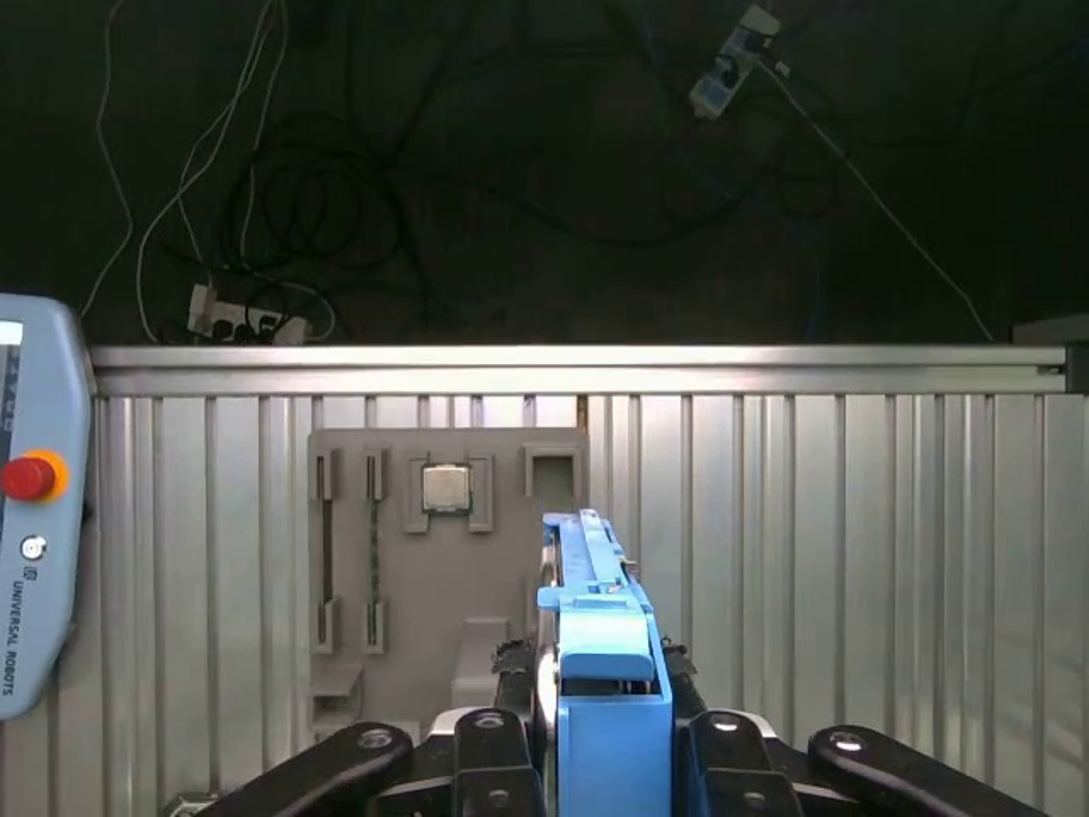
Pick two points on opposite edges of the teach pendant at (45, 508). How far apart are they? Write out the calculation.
Real span ≈ 27.0 cm
Edge pixels: (45, 298), (45, 685)
Span in the image = 685 − 298 = 387 px
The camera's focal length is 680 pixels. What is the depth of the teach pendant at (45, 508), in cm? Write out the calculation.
Distance from the camera = focal length × real span / span in the image = 680 × 27.0 / 387 = 47.4 cm
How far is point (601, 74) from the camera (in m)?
1.307
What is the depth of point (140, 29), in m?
1.323
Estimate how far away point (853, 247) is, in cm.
134.2
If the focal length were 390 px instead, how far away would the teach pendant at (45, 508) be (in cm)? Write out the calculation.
Distance from the camera = focal length × real span / span in the image = 390 × 27.0 / 387 = 27.2 cm
